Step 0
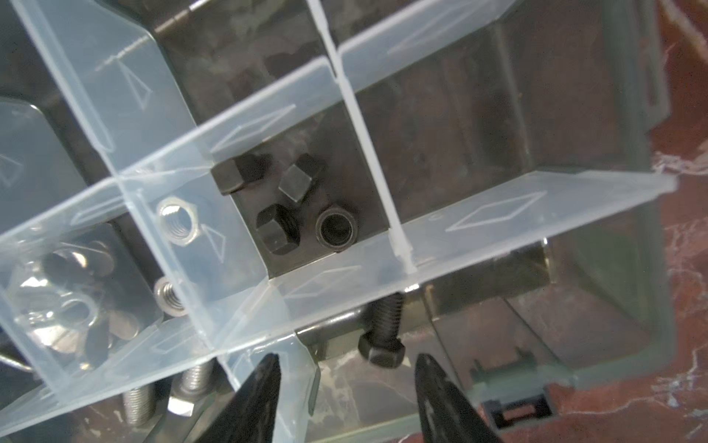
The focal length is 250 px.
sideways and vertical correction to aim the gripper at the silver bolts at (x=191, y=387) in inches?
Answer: 3.5 inches left and 2.2 inches down in the end effector's frame.
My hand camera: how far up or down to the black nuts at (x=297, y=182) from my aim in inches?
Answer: Just 2.1 inches up.
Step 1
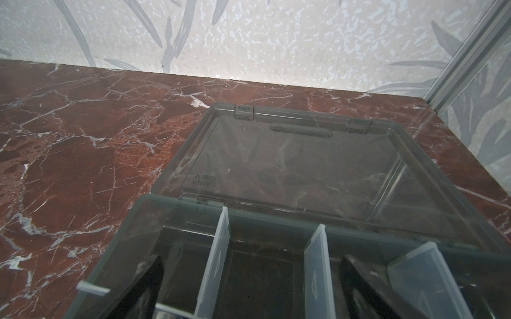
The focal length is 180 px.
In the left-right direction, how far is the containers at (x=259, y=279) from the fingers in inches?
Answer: That's 0.3 inches right.
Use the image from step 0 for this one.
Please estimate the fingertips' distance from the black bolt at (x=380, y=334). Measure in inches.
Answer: 1.4 inches from the fingertips.
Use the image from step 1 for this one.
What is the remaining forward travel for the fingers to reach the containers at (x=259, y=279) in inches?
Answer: Around 1.2 inches forward.
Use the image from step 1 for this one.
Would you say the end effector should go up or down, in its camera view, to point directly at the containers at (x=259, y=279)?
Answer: Down, as the camera sees it.
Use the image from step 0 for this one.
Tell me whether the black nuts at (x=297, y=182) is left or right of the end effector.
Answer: I'd say left.
